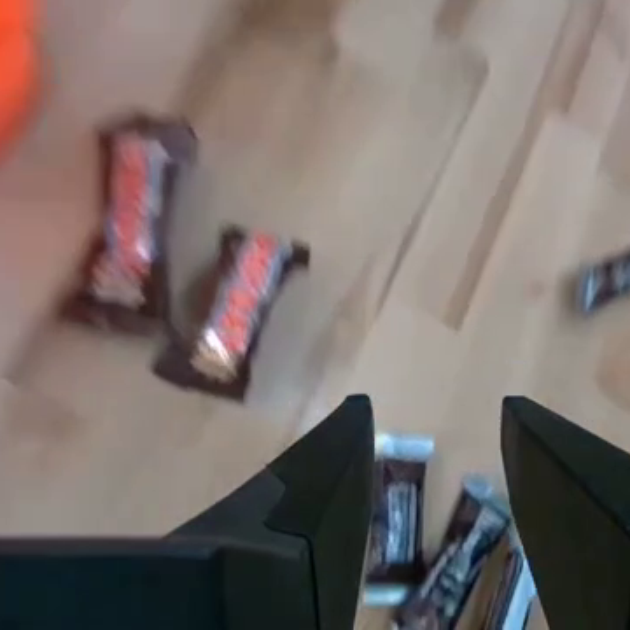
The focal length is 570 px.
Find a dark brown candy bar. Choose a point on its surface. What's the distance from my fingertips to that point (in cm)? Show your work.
Where the fingertips would meet: pixel (440, 419), depth ≈ 11.0 cm
Dark brown candy bar: pixel (147, 146), depth ≈ 23.7 cm
Forward = object depth - fingertip depth = 23.7 - 11.0 = 12.7 cm
Right of the fingertips ≈ -11.1 cm
Down from the fingertips ≈ -9.3 cm
Distance = √(forward² + right² + down²) = √(12.7² + (-11.1)² + (-9.3)²) = 19.3 cm
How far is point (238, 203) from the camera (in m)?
0.269
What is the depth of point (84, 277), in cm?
23.4
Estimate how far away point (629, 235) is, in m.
0.349
